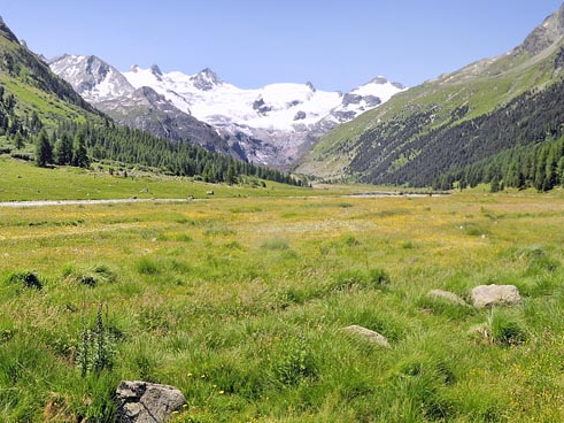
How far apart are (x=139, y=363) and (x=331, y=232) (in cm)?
2500

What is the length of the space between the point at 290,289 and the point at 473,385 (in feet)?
21.3

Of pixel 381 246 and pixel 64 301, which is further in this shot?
pixel 381 246

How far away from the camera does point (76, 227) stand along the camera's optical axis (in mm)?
34227

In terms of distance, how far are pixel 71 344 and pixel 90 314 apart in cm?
155

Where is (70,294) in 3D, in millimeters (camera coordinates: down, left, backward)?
(2348, 5942, -11206)

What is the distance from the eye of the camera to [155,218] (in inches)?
1658

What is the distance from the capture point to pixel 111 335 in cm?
838

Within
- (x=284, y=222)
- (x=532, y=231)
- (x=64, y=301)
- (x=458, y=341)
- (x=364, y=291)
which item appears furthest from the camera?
(x=284, y=222)

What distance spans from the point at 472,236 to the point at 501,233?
8.66ft

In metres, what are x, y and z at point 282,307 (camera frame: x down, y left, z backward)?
(2.71, 0.03, -11.67)

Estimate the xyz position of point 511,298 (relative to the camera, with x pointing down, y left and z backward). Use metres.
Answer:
(2.42, -6.27, -11.99)

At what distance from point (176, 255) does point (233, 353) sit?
38.5 ft

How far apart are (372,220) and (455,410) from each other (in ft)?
122

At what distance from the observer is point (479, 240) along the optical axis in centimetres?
2802

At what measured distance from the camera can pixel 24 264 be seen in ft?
49.5

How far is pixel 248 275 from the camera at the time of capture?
50.0 feet

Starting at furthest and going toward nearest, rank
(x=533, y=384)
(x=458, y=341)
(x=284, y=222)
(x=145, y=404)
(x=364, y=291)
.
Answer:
(x=284, y=222) > (x=364, y=291) > (x=458, y=341) > (x=533, y=384) > (x=145, y=404)

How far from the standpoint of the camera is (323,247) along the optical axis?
22968 mm

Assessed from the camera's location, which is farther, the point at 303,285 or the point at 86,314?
the point at 303,285

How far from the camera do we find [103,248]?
67.6ft

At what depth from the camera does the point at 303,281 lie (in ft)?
45.6
